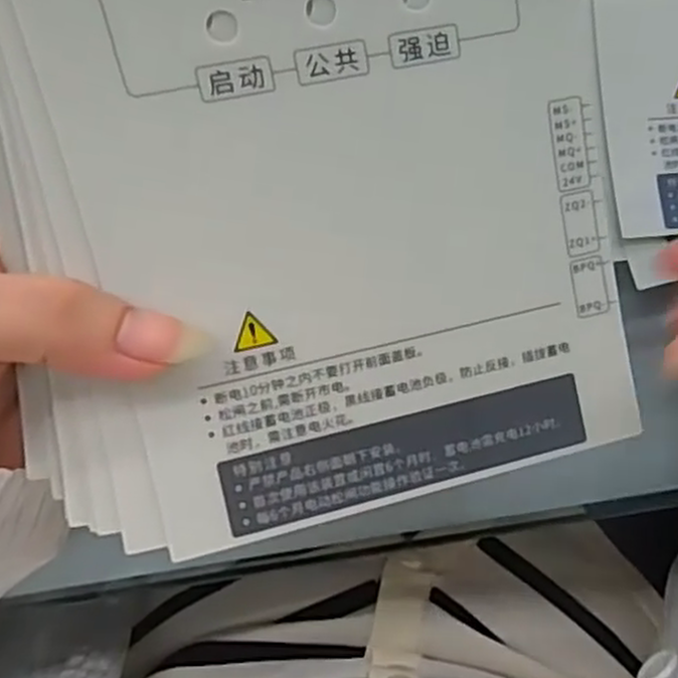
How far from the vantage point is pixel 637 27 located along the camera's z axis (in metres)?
0.253

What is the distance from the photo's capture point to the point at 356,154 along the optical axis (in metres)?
0.191

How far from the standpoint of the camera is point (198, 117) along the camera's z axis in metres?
0.184

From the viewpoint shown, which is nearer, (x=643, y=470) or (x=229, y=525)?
(x=229, y=525)

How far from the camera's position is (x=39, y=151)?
0.184 meters

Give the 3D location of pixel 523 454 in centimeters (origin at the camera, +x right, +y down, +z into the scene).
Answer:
(5.2, 3.2, 21.2)

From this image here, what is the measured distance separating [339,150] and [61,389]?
9.2cm

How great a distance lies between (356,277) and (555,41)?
0.080 meters

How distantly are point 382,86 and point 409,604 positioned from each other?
0.226 meters

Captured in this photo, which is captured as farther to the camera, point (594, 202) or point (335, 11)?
point (594, 202)

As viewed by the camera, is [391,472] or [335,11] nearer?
[335,11]

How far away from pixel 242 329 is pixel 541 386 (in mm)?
83

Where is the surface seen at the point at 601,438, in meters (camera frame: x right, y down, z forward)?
(0.074, 0.028, 0.212)

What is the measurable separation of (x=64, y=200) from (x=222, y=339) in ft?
0.164

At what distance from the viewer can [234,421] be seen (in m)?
0.207

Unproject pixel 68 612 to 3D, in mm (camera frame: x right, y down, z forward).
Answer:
(-114, 116, 365)

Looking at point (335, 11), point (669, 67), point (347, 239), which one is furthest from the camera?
point (669, 67)

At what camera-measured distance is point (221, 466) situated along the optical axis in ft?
0.685

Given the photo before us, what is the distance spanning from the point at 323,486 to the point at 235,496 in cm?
2.3

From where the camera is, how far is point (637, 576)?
0.376 meters

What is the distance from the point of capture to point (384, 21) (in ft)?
0.585

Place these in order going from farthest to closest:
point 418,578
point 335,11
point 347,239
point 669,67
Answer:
point 418,578 → point 669,67 → point 347,239 → point 335,11

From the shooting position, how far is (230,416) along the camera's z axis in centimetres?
20.7
